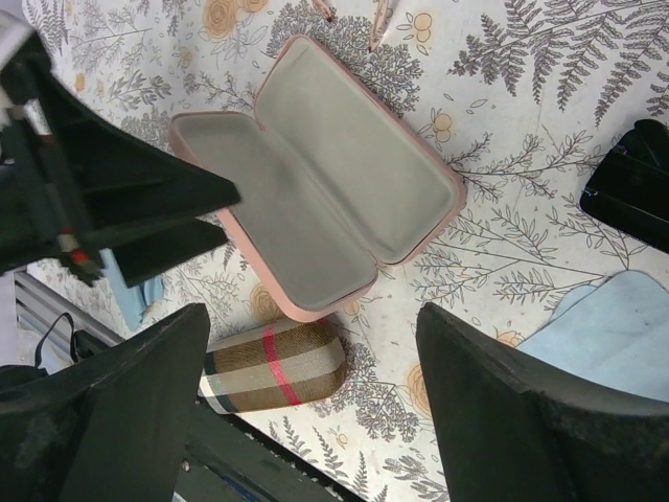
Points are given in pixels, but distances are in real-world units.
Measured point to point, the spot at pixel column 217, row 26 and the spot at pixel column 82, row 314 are 39.3 centimetres apart.
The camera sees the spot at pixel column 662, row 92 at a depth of 20.9 centimetres.
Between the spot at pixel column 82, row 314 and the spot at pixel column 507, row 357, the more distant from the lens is the spot at pixel column 82, row 314.
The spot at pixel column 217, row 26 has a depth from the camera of 36.1 centimetres.
